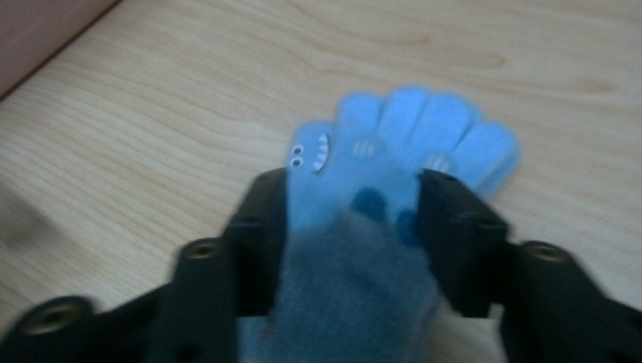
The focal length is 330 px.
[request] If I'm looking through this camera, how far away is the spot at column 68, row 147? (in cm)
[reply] 18.0 centimeters.
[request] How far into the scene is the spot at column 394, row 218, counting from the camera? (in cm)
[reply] 10.0 centimeters.
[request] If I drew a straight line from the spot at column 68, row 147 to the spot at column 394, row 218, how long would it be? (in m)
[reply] 0.183 meters.
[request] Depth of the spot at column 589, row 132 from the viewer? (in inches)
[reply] 5.9 inches.
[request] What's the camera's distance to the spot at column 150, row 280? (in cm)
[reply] 14.1 centimeters.
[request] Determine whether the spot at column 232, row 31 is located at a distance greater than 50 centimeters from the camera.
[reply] No.
